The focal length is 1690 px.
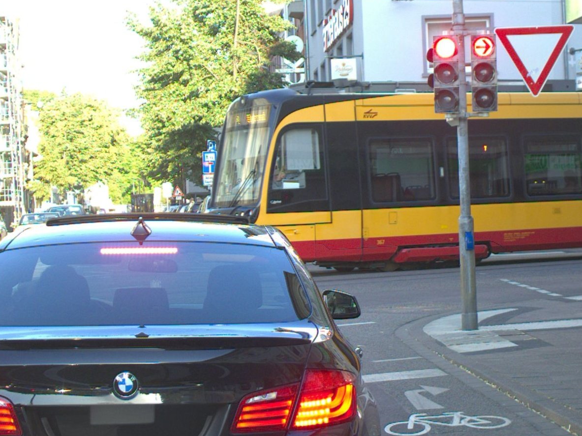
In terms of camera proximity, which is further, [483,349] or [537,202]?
[537,202]

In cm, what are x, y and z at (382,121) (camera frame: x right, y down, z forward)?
(166, -173, 3060)

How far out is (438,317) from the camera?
20.6 m

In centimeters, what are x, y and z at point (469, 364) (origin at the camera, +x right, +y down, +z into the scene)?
(157, 129, 1489)

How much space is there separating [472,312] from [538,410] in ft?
30.2

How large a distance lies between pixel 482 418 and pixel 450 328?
7421 mm

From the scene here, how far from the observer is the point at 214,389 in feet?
18.5

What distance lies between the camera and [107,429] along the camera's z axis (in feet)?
18.3

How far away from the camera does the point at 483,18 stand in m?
47.2

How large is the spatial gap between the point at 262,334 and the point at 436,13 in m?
41.9

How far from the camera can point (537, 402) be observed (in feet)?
38.9

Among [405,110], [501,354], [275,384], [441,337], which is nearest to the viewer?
[275,384]

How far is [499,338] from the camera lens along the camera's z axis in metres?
16.9

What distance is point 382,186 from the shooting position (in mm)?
30562

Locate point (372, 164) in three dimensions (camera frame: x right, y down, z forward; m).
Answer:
(1.48, -0.96, 30.65)

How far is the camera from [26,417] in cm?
557

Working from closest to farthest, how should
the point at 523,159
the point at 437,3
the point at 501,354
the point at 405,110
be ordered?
the point at 501,354, the point at 405,110, the point at 523,159, the point at 437,3

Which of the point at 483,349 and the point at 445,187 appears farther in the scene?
the point at 445,187

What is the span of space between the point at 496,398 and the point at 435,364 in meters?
2.66

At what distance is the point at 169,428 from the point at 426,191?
2589 centimetres

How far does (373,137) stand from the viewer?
101 feet

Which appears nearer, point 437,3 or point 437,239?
point 437,239

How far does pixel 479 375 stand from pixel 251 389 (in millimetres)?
8599
